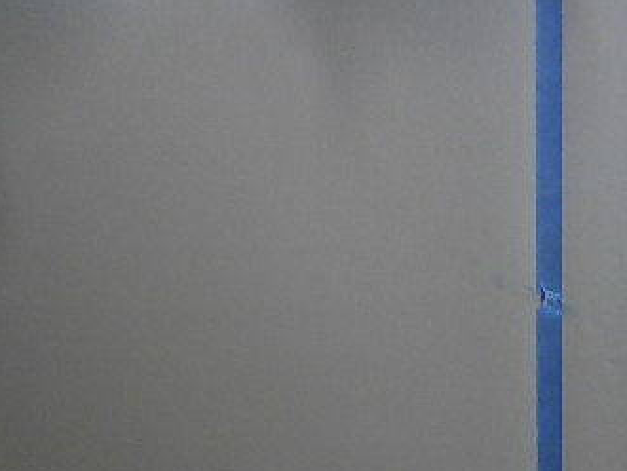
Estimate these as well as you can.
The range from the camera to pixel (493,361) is 34.0 cm.
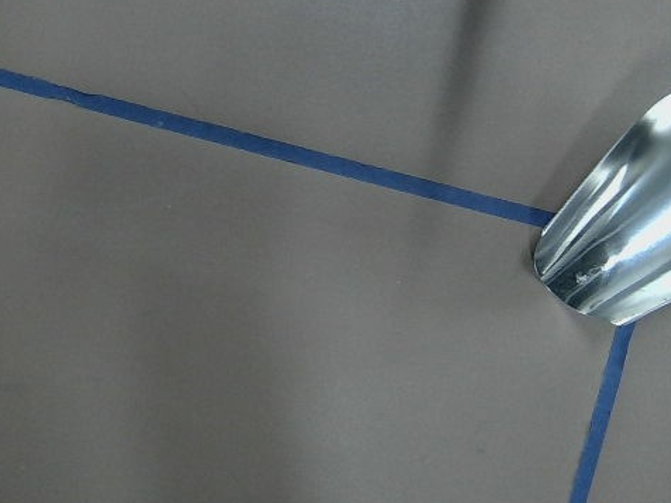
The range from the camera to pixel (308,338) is 37.8 cm.
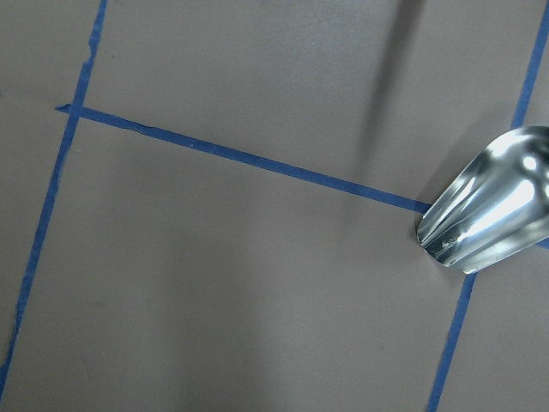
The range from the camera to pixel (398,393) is 37.9 cm.
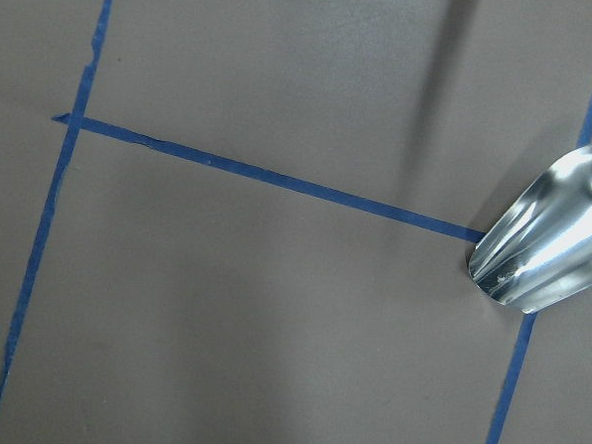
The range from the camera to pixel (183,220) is 37.7 cm.
